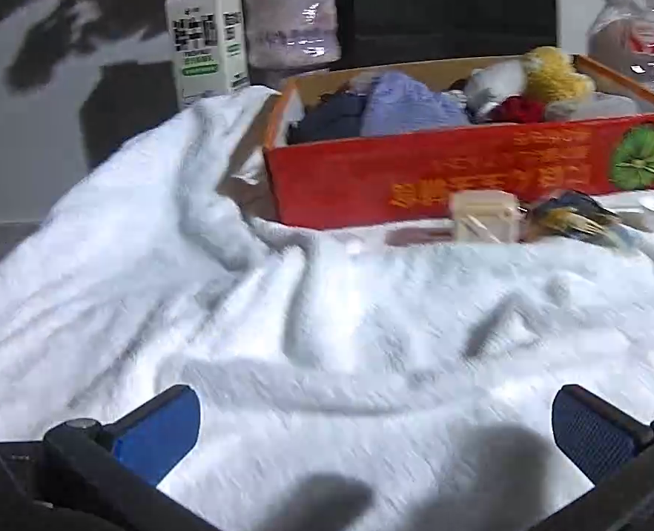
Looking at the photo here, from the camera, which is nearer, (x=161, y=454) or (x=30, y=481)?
(x=30, y=481)

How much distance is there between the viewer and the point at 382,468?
0.664 ft

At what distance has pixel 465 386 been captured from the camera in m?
0.229

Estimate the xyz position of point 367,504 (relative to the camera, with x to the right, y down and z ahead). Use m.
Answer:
(0.013, 0.087, 0.189)

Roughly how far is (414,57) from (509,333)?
46.6 cm

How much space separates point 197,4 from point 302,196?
34.4 centimetres

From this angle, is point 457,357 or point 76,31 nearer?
point 457,357

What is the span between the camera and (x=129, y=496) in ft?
0.239

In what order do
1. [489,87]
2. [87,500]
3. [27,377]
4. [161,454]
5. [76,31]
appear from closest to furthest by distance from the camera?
[87,500], [161,454], [27,377], [489,87], [76,31]

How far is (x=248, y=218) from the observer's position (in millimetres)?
414

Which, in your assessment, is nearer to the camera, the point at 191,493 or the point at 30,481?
the point at 30,481

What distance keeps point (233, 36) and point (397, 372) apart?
0.521 metres

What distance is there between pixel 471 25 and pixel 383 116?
0.832ft

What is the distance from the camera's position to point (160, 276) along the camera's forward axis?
0.369 metres

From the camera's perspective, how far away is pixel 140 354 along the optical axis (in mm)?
249

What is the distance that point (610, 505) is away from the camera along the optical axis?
0.065 m

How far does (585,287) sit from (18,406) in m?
0.307

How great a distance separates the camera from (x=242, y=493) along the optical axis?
0.199m

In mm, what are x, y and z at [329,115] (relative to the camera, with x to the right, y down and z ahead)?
(1, -134, 483)

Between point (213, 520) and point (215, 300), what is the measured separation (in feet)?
0.414

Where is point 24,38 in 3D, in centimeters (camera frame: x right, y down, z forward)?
(-54.0, -38.9, 80.8)

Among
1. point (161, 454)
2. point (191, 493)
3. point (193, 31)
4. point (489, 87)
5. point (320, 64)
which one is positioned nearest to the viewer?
point (161, 454)

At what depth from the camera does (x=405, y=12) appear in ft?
1.985
